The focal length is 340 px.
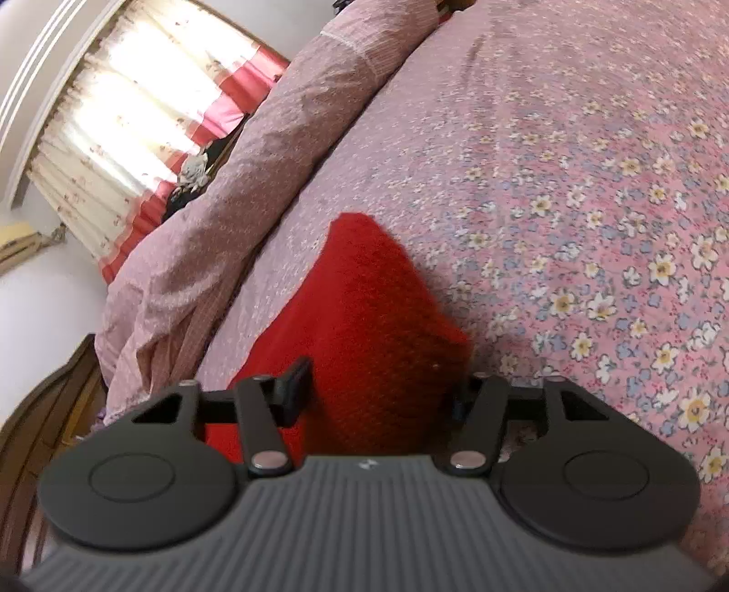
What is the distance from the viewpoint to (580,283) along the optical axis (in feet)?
0.363

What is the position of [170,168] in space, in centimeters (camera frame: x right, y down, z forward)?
(-161.0, -91.3, 228.8)

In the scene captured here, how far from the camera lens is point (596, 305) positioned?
10.2 centimetres

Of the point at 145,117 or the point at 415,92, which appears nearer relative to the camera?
the point at 415,92

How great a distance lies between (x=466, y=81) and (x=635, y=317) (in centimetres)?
29.2

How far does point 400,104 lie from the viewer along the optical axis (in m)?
0.423

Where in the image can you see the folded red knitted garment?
[365, 319]

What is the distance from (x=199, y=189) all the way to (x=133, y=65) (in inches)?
50.15

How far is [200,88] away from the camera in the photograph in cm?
198.8

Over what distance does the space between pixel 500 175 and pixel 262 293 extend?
373 millimetres

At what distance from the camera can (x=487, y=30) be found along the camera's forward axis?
1.051ft

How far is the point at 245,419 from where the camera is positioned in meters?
0.070

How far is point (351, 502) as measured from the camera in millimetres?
46

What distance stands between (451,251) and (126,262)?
1.269 meters

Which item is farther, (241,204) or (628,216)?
(241,204)

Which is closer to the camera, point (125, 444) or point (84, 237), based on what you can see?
point (125, 444)

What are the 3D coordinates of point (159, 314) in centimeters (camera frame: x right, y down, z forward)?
(-39.8, 6.3, 55.2)

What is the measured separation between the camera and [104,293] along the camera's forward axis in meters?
2.100
